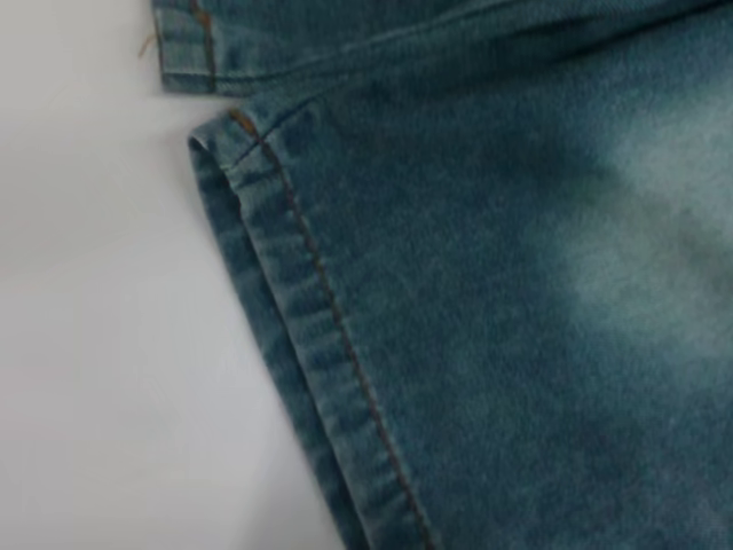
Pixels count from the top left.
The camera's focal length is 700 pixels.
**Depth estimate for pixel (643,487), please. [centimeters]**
Roughly 21 cm

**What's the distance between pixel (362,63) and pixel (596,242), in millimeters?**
Roughly 91 mm

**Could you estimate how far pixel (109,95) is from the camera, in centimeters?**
Roughly 22 cm

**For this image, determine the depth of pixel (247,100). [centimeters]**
Roughly 21 cm

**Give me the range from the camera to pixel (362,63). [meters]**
Roughly 0.21 m

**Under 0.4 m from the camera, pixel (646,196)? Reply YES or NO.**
YES

